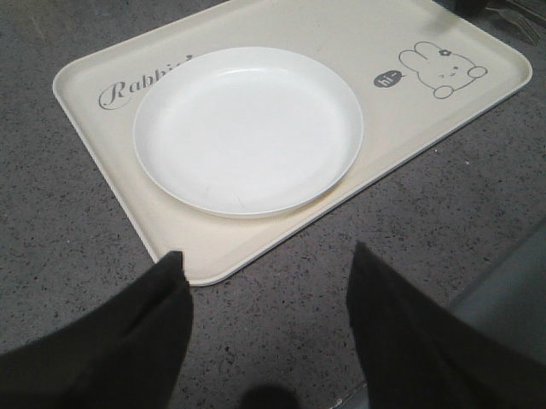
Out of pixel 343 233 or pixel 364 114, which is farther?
pixel 364 114

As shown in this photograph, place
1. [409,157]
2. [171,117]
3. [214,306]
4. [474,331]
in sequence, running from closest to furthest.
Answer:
[474,331], [214,306], [409,157], [171,117]

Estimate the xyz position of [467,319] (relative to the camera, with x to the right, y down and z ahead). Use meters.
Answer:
(0.120, 0.083, 0.262)

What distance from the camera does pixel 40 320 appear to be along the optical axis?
10.47 inches

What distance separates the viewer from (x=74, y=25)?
17.78 inches

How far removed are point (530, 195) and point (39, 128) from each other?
15.76 inches

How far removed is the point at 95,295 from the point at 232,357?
0.099 m

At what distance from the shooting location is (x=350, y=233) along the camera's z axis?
0.981 feet

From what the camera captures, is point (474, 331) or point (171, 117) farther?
point (171, 117)

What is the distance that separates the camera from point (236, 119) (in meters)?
0.361

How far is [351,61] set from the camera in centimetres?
40.6

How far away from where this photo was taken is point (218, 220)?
30.5 cm

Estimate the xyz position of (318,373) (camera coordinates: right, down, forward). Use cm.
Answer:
(2.6, 11.0, 24.5)

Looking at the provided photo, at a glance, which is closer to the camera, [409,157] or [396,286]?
[396,286]

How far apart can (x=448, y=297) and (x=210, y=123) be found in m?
0.227

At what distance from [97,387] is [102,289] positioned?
0.231 meters

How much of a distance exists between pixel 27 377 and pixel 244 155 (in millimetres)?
281

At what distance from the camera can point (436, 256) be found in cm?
28.8

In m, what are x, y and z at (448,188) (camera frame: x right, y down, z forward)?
(0.133, 0.002, 0.320)

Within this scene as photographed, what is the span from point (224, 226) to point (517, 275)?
0.200m

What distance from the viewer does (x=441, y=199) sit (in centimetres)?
31.5

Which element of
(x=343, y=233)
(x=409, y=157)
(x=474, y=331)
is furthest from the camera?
(x=409, y=157)

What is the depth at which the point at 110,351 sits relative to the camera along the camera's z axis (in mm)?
69
